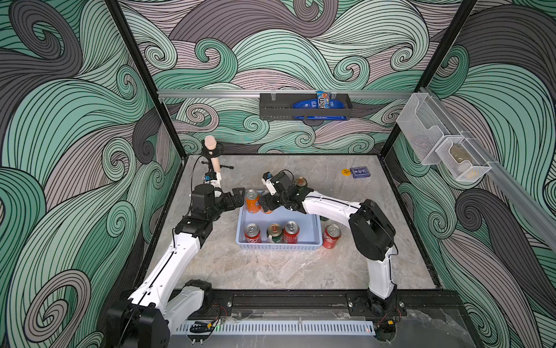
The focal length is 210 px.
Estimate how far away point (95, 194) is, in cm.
66.3
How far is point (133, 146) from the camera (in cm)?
84.5
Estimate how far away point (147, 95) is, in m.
0.938
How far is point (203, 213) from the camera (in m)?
0.605
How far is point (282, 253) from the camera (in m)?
0.871
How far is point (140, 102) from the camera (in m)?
0.893
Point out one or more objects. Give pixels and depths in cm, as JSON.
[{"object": "red cola can", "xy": [252, 231], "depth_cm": 80.9}, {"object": "blue playing card box", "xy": [362, 171], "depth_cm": 113.3}, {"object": "blue snack packet", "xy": [323, 100], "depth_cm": 91.9}]
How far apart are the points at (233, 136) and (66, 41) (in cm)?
73.5
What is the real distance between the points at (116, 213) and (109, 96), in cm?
40.8
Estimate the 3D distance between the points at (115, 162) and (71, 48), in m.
0.350
